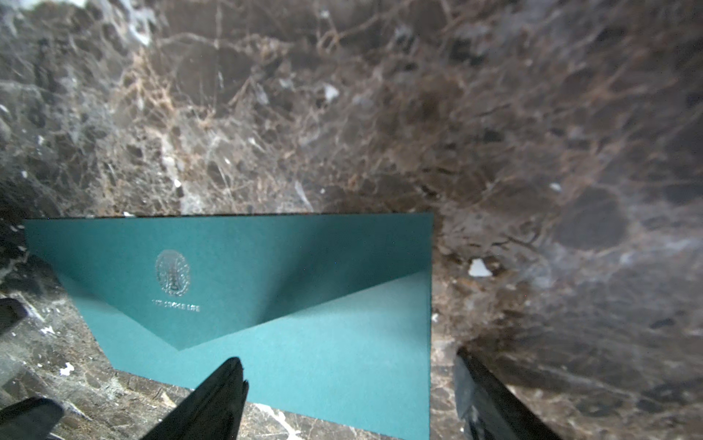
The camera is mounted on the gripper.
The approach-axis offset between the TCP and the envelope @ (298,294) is 0.6 in.
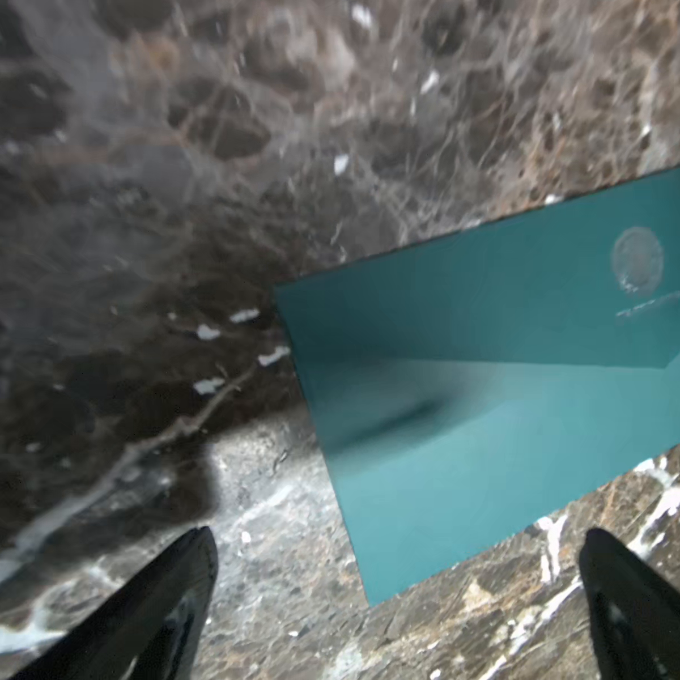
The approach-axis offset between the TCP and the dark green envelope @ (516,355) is 1.8 in.
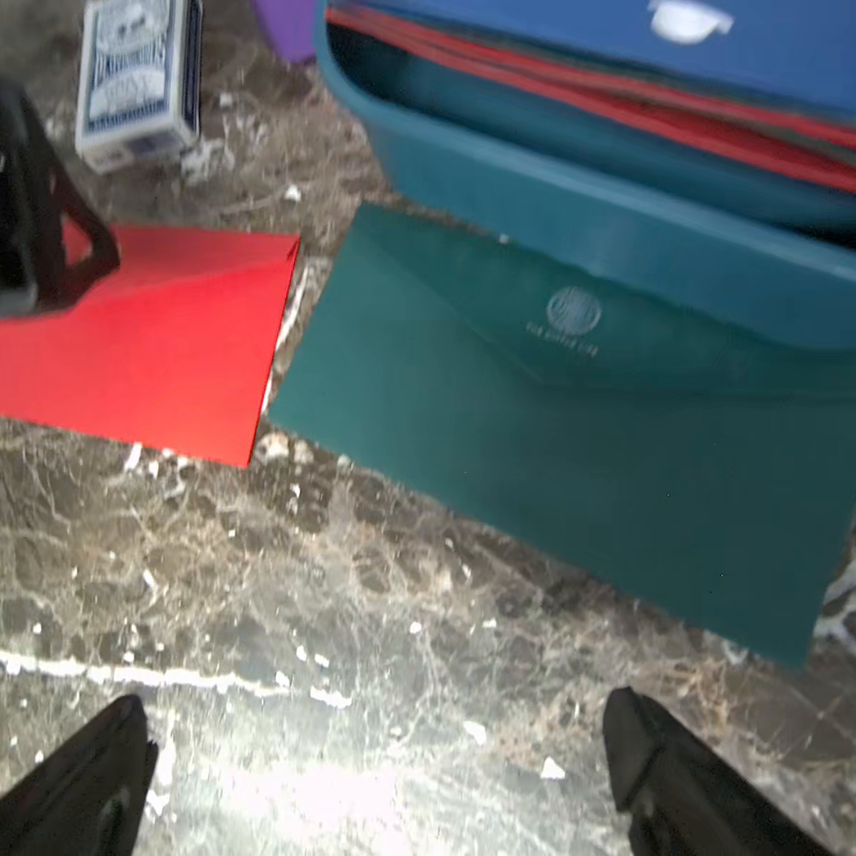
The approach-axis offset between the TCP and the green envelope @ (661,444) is 4.0 in.
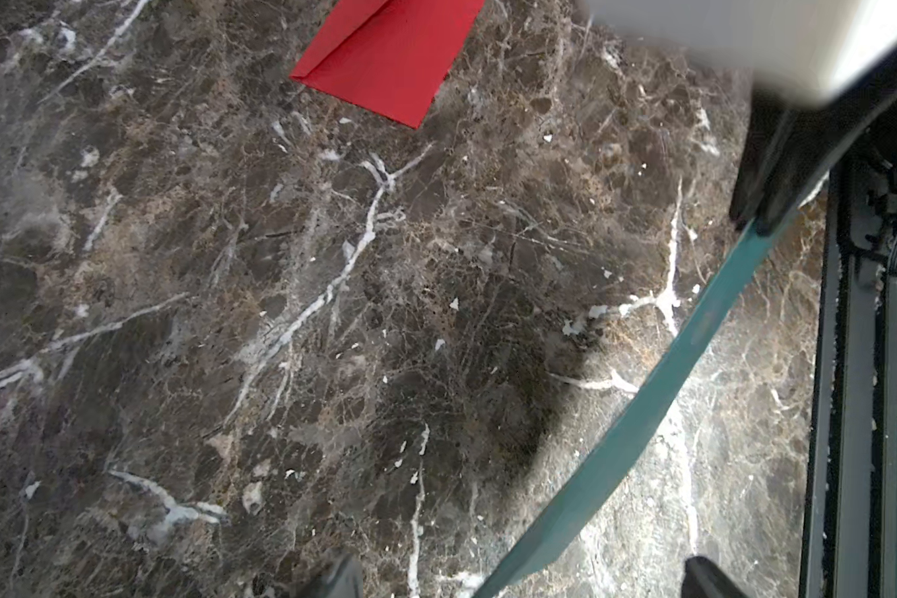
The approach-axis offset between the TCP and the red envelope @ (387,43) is 14.3 in.
